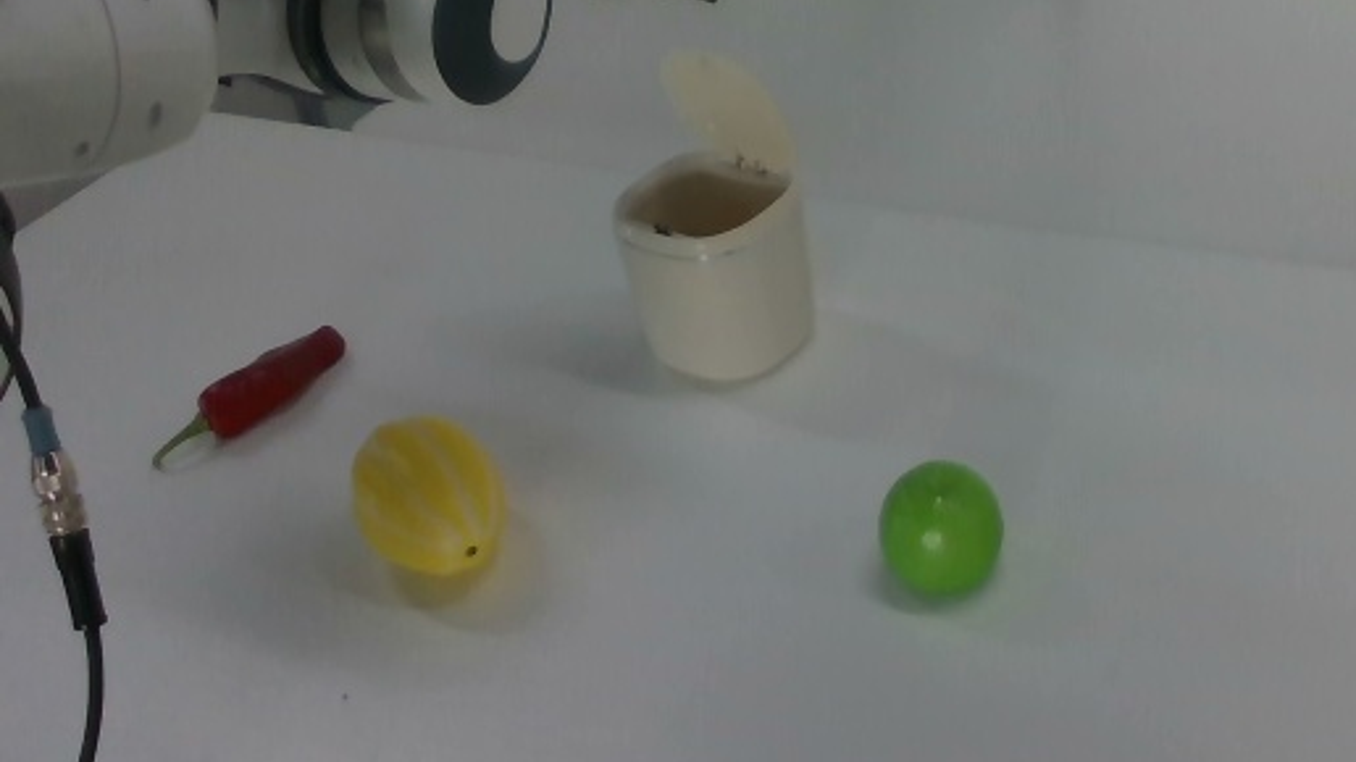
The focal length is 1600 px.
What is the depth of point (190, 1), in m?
0.688
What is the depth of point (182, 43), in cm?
68.1
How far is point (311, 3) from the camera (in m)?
0.881
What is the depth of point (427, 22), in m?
0.850
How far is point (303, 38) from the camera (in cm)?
88.9
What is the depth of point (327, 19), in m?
0.877
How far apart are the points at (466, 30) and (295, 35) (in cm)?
10.9
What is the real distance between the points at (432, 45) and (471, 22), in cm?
2.4
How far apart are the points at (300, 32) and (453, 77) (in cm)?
9.6
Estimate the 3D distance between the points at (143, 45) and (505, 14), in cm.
24.1
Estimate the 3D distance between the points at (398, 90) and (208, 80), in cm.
19.3
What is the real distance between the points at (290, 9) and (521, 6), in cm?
13.0
